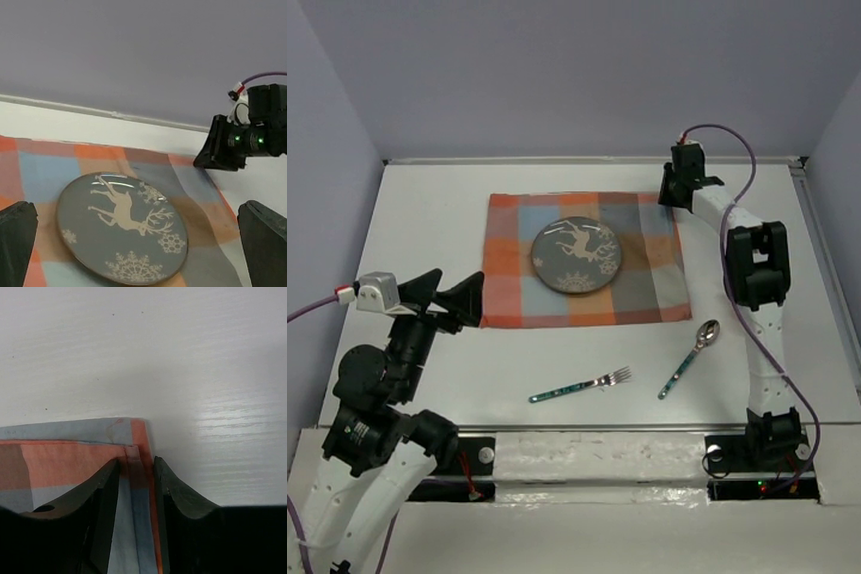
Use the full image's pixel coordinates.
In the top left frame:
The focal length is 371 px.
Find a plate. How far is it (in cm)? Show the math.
Pixel: (122, 226)
Endpoints: (57, 208), (187, 249)
Apparent size = √((187 − 57)² + (249 − 208)²) = 136 px
Actual size ≈ 21.0 cm
Depth = focal length × actual size / apparent size = 371 × 21.0 / 136 = 57.3 cm
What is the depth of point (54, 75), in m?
0.728
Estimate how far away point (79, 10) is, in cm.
65.5
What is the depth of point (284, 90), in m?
0.606
